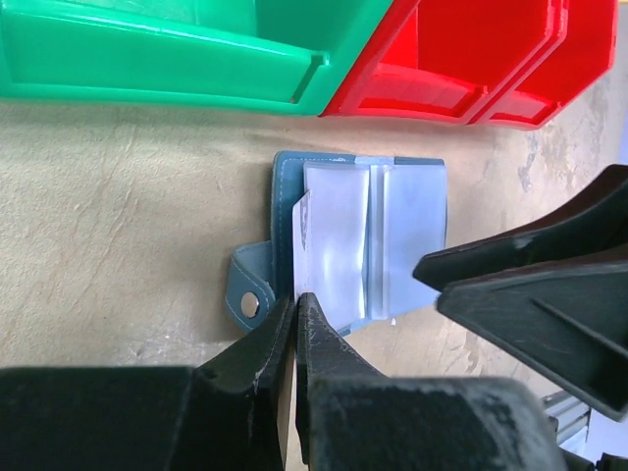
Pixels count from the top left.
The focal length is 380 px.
The surface at [526, 184] and the surface at [404, 56] are 22.5 cm apart.
Straight-line distance, the surface at [551, 350] to the surface at [548, 317]: 1.5 cm.
The surface at [551, 350] has a depth from the camera of 15.3 cm.
Relative to the camera, the surface at [404, 56] sits at a depth of 23.7 cm.
The surface at [548, 317] appears at a camera distance of 15.0 cm.
The distance between the lens and the surface at [171, 312] is 16.0 cm.
